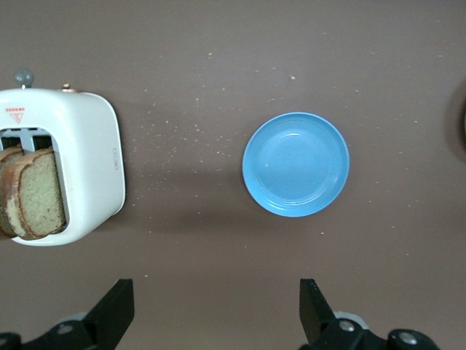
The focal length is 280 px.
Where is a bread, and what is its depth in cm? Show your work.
Position in the image: (33, 203)
Edge pixels: (24, 155), (39, 238)
Apparent size = sqrt((39 - 24)**2 + (238 - 155)**2) = 84 px
True size ~ 10.4 cm
Distance from the camera = focal length * true size / apparent size = 280 * 10.4 / 84 = 34.7 cm
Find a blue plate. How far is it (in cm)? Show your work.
Position in the image: (296, 156)
Edge pixels: (242, 164), (349, 164)
Apparent size = 349 - 242 = 107 px
True size ~ 19.8 cm
Distance from the camera = focal length * true size / apparent size = 280 * 19.8 / 107 = 51.8 cm
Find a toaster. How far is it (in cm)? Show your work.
Position in the image: (68, 120)
Edge pixels: (54, 90), (71, 241)
Apparent size = sqrt((71 - 54)**2 + (241 - 90)**2) = 152 px
True size ~ 21.1 cm
Distance from the camera = focal length * true size / apparent size = 280 * 21.1 / 152 = 38.9 cm
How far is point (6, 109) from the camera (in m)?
0.362
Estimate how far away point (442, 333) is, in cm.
63.2
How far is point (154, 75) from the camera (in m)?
0.511
